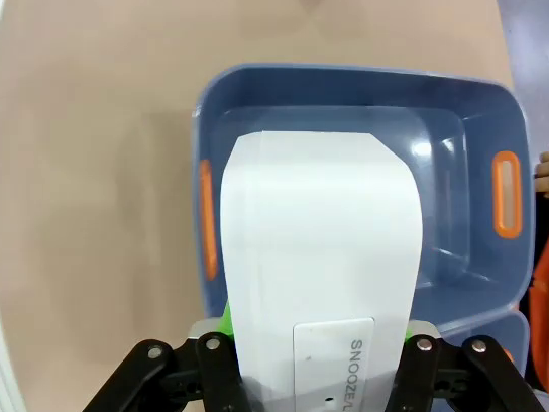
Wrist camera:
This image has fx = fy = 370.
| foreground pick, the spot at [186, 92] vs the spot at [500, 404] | the spot at [500, 404] |
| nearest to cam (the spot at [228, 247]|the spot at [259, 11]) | the spot at [228, 247] |
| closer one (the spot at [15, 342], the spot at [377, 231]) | the spot at [377, 231] |
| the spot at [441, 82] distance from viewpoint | 25.7 centimeters |
